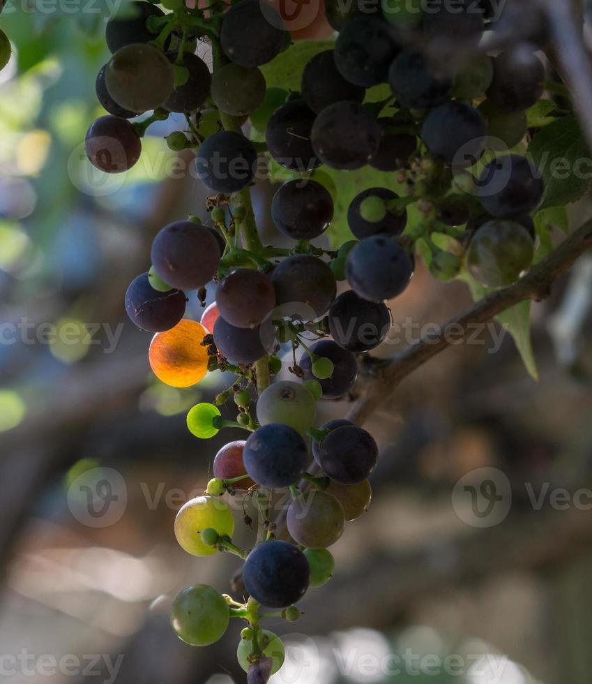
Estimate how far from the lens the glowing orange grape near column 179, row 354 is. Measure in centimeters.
27

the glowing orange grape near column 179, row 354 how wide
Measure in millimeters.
13

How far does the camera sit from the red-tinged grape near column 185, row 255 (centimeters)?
24

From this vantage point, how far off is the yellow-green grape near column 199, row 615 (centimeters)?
26

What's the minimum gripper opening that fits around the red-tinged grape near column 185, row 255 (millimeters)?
14

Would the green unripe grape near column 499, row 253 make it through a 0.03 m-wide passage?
Yes

